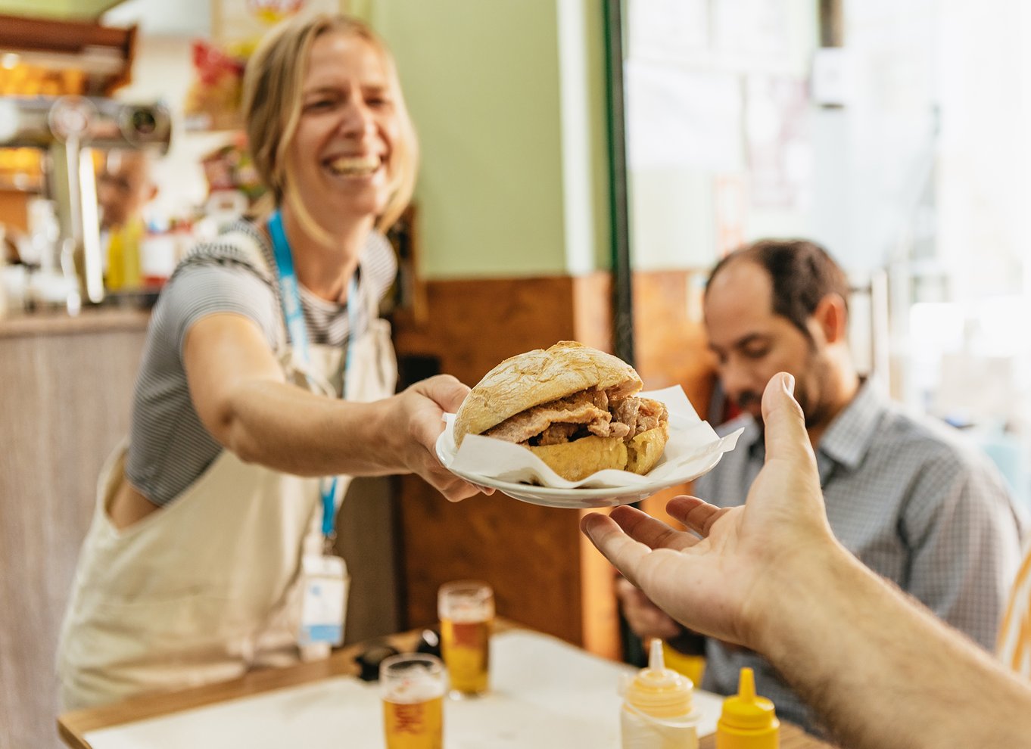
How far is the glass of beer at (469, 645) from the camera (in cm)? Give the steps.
Opposite edges: (465, 580), (472, 695)
Physical span ≈ 16.4 cm
Apparent span = √((472 - 465)² + (695 - 580)²) = 115 px
Focal length ≈ 1050 px
Distance from the camera = focal length · physical span / apparent span = 1050 · 16.4 / 115 = 149.7 cm
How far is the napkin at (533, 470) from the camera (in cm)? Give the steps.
Opposite edges: (443, 465), (712, 429)
Physical span ≈ 22.6 cm
Apparent span = √((712 - 443)² + (465 - 429)²) = 271 px
Distance from the camera = focal length · physical span / apparent span = 1050 · 22.6 / 271 = 87.6 cm
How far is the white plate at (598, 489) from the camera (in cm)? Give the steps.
Opposite edges: (434, 446), (735, 446)
Physical span ≈ 24.0 cm
Apparent span = 735 - 434 = 301 px
Distance from the camera = focal length · physical span / apparent span = 1050 · 24.0 / 301 = 83.7 cm
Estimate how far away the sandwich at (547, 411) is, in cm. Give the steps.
Opposite edges: (476, 385), (667, 443)
Physical span ≈ 17.7 cm
Apparent span = √((667 - 476)² + (443 - 385)²) = 200 px
Distance from the camera = focal length · physical span / apparent span = 1050 · 17.7 / 200 = 92.9 cm
